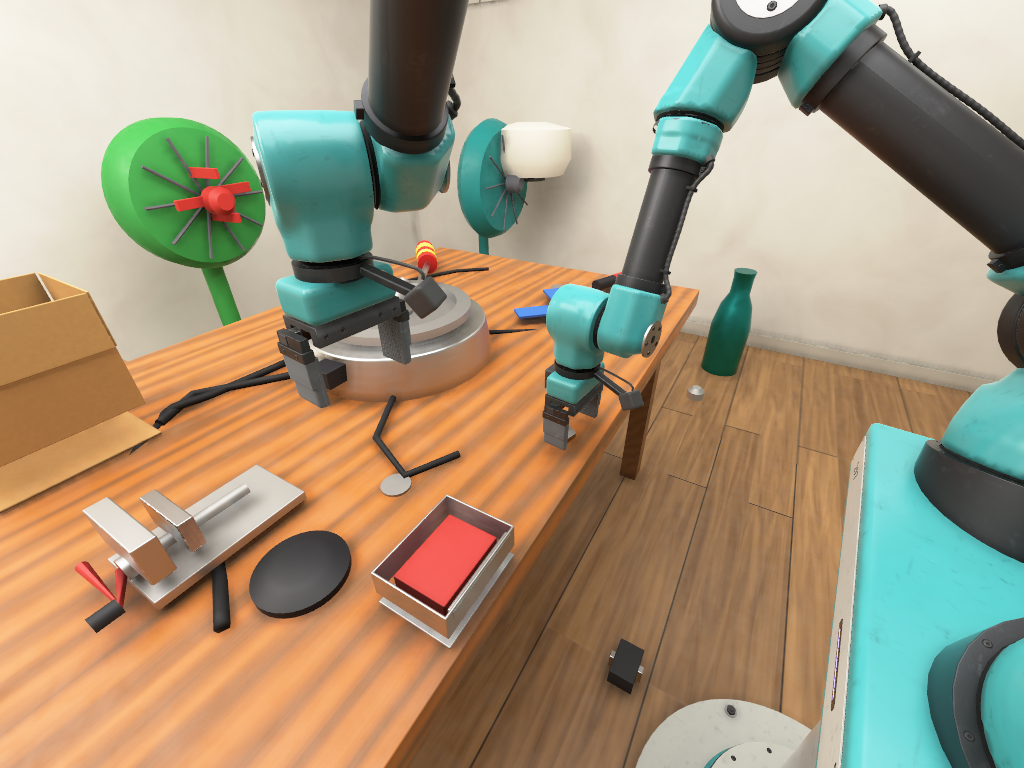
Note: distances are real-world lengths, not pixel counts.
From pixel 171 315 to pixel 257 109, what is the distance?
3.756 ft

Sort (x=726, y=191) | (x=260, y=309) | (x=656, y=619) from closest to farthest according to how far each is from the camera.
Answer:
1. (x=656, y=619)
2. (x=726, y=191)
3. (x=260, y=309)

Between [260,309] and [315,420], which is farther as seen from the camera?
[260,309]

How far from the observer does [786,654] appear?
1.13 m

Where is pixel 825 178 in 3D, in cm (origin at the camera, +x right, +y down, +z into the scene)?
(148.1, -97.1, 208.1)

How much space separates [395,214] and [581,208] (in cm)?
140.8

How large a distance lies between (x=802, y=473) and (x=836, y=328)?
109.8 centimetres

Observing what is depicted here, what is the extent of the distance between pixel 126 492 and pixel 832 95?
1014 mm

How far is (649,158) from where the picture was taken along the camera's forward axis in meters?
2.42

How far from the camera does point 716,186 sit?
2320mm

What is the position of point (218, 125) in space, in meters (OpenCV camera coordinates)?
(-1.429, -1.259, 2.145)

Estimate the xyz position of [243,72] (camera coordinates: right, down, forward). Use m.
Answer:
(-1.327, -1.539, 2.177)

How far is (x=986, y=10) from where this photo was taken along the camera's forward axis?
1630 mm

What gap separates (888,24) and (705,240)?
1038mm

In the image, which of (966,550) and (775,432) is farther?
(775,432)

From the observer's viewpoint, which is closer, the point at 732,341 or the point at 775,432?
the point at 775,432

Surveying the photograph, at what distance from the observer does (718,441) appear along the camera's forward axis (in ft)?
6.07

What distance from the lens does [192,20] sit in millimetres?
1954

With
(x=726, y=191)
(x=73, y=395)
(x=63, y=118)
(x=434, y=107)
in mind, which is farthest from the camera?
(x=726, y=191)

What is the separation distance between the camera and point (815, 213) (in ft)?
7.09

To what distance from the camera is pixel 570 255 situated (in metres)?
2.92

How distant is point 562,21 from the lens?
2.33 metres

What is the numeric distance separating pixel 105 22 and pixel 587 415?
246.1cm
